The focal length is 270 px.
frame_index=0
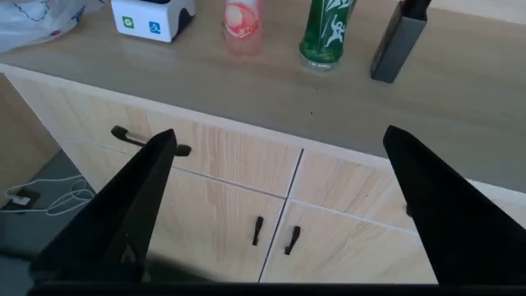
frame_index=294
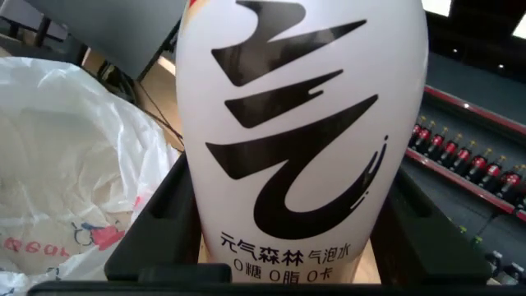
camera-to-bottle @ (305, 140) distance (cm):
6.2
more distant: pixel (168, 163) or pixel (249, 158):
pixel (168, 163)
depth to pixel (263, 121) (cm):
6.1
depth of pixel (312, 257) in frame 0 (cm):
60.3
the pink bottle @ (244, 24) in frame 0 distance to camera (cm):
37.9
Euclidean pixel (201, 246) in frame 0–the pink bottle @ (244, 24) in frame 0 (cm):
58.4
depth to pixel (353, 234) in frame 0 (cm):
46.7
